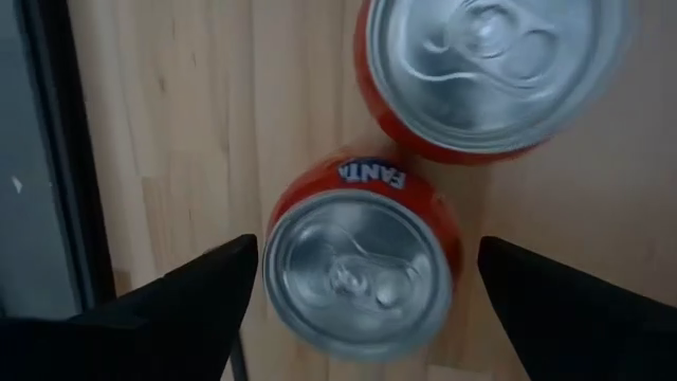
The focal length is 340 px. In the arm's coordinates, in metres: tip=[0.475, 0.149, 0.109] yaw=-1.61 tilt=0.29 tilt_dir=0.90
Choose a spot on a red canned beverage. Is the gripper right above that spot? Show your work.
Red canned beverage: pixel (363, 259)
Where the gripper would land: (372, 253)
Gap right in the image ≈ 0.001 m
Gap up in the image ≈ 0.005 m
Image right, in the arm's axes = (cos(yaw), sin(yaw)) = (cos(-1.61), sin(-1.61)) = (-0.039, -0.999)
Image up, in the arm's axes = (-sin(yaw), cos(yaw)) = (0.999, -0.039)
Move = gap right × image right + gap up × image up = 0.001 × (-0.039, -0.999) + 0.005 × (0.999, -0.039) = (0.005, -0.001) m
Goal = tip + move = (0.475, 0.149) + (0.005, -0.001) = (0.480, 0.148) m
Length of the move = √(0.005² + (-0.001)²) = 0.005 m
Lined up (within 0.02 m)? 0.005 < 0.02, so yes
